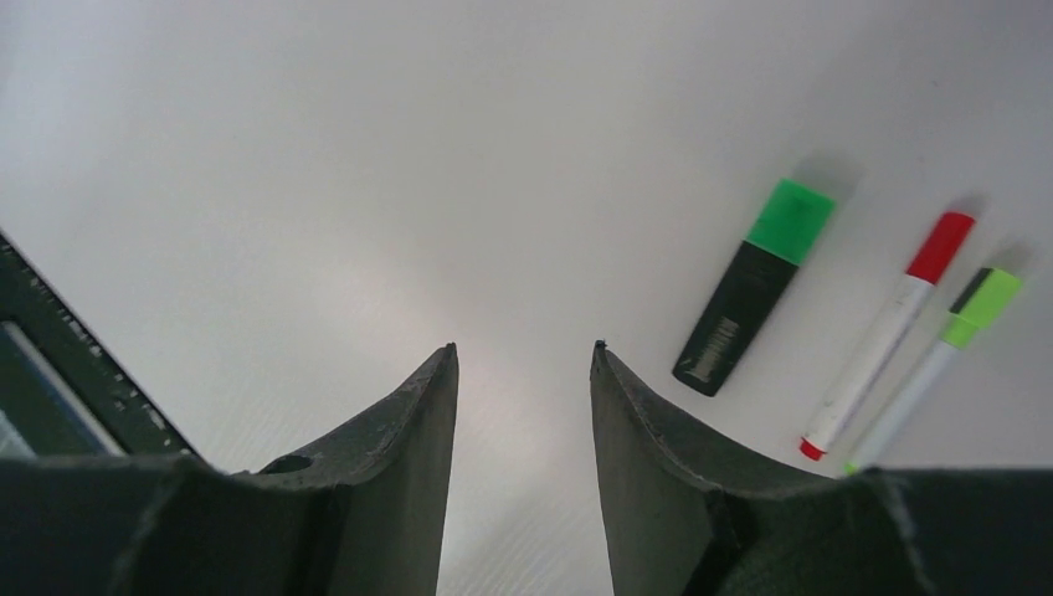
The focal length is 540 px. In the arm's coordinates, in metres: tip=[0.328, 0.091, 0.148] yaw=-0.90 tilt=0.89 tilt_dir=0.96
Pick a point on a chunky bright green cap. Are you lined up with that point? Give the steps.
Chunky bright green cap: at (784, 232)
Spot straight below the gripper: (611, 317)
Offset right in the picture ≈ 0.079 m
Offset up in the picture ≈ 0.042 m
Picture right, in the arm's axes = (cos(yaw), sin(yaw)) = (cos(-0.90), sin(-0.90)) = (0.622, -0.783)
Picture up, in the arm's axes = (-sin(yaw), cos(yaw)) = (0.783, 0.622)
Move = offset right · picture right + offset up · picture up = 0.079 · (0.622, -0.783) + 0.042 · (0.783, 0.622) = (0.082, -0.036) m
New position = tip + move = (0.328, 0.091) + (0.082, -0.036) = (0.410, 0.055) m
Length of the move = √(0.082² + (-0.036)²) = 0.090 m
Lined up (within 0.02 m)? 0.090 ≥ 0.02, so no
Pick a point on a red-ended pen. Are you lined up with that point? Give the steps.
Red-ended pen: at (887, 332)
Spot straight below the gripper: (611, 317)
Offset right in the picture ≈ 0.123 m
Offset up in the picture ≈ -0.002 m
Picture right, in the arm's axes = (cos(yaw), sin(yaw)) = (cos(-0.90), sin(-0.90)) = (0.622, -0.783)
Picture up, in the arm's axes = (-sin(yaw), cos(yaw)) = (0.783, 0.622)
Move = offset right · picture right + offset up · picture up = 0.123 · (0.622, -0.783) + (-0.002) · (0.783, 0.622) = (0.075, -0.098) m
New position = tip + move = (0.328, 0.091) + (0.075, -0.098) = (0.403, -0.007) m
Length of the move = √(0.075² + (-0.098)²) = 0.123 m
Lined up (within 0.02 m)? 0.123 ≥ 0.02, so no
